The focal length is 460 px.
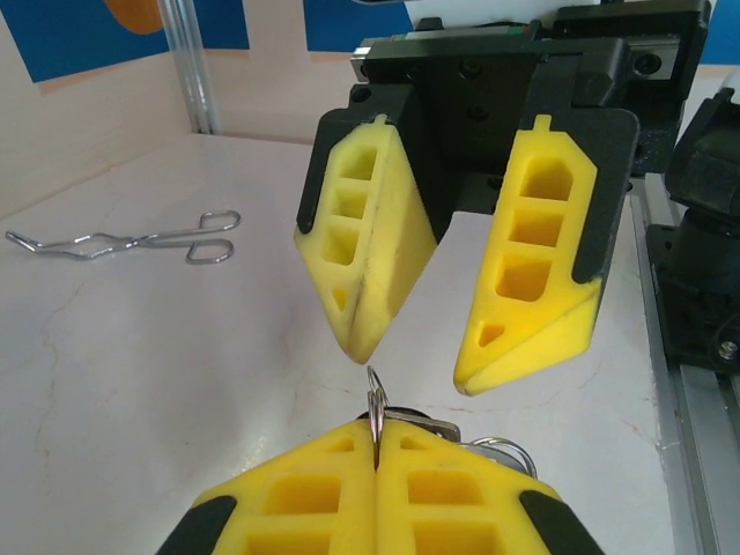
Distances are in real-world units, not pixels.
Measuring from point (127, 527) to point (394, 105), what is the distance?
25.2cm

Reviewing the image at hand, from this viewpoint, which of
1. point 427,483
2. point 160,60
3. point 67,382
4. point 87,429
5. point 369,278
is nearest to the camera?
point 427,483

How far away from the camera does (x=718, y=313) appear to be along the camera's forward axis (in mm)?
339

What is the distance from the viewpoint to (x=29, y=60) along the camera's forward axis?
0.584 meters

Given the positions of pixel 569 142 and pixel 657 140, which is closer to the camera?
pixel 569 142

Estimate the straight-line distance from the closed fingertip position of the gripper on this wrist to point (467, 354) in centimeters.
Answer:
2.8

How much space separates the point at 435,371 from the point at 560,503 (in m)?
0.263

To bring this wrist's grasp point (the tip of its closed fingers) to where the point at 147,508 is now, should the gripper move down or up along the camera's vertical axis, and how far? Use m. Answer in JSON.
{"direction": "down", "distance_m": 0.092}

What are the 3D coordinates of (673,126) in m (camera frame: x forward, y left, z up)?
(0.122, -0.082, 0.041)

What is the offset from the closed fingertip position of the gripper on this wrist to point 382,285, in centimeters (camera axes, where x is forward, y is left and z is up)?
(3.5, -0.2, 3.3)

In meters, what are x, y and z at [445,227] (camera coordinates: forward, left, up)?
(0.172, -0.028, 0.019)

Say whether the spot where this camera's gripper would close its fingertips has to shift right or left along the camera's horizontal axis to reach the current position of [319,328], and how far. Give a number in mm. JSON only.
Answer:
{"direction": "left", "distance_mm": 42}

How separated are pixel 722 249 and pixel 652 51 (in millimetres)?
296

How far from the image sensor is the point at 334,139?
130 millimetres

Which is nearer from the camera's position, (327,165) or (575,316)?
(575,316)

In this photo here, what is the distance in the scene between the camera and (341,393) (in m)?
0.308

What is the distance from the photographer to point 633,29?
0.113m

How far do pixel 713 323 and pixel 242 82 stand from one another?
77.3cm

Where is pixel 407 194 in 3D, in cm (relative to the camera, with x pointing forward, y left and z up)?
(13.6, -1.1, 2.5)

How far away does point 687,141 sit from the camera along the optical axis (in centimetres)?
32.1

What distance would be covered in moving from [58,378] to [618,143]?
0.378 metres

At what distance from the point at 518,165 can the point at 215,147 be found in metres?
0.718

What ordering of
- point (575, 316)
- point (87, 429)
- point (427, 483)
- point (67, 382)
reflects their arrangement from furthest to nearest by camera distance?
point (67, 382) > point (87, 429) > point (575, 316) > point (427, 483)

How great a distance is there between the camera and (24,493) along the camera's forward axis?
25.7 cm

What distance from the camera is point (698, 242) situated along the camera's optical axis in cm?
34.5

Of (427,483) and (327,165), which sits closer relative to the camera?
(427,483)

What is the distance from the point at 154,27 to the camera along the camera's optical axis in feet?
2.450
